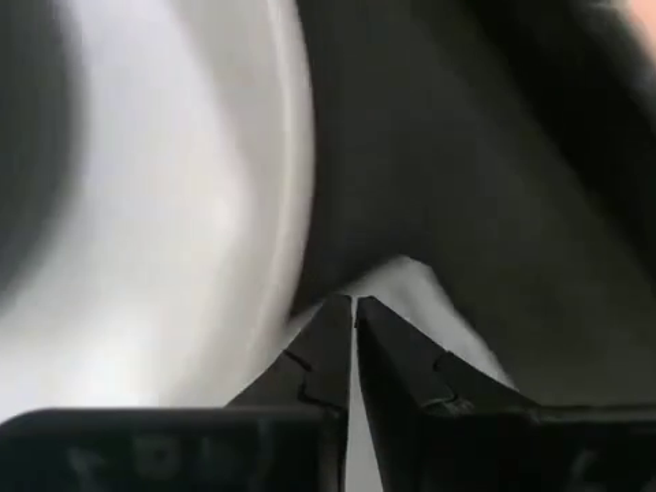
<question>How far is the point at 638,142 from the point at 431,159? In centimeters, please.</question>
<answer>5.0</answer>
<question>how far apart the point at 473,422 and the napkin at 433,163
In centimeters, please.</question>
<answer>8.9</answer>
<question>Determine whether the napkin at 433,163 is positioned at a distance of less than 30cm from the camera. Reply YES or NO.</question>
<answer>YES.</answer>
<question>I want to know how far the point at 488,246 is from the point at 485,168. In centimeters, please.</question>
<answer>2.2</answer>
